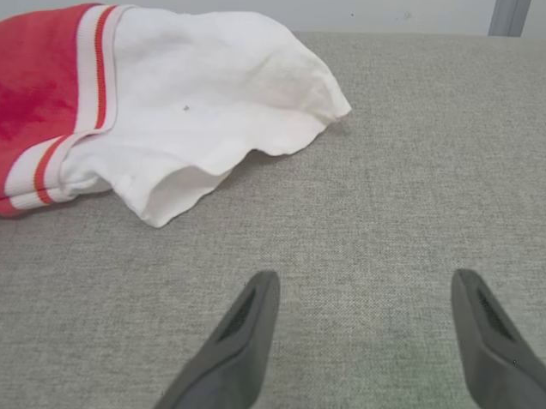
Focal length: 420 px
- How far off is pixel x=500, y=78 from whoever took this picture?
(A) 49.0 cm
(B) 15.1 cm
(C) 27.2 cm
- C
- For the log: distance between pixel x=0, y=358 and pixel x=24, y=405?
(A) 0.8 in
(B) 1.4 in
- A
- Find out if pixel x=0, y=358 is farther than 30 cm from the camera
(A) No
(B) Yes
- A
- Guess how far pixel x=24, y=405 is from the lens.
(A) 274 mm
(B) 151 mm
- B
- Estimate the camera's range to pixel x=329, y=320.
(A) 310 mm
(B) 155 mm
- B
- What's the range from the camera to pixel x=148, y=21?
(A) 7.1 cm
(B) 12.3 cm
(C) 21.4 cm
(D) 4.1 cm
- C
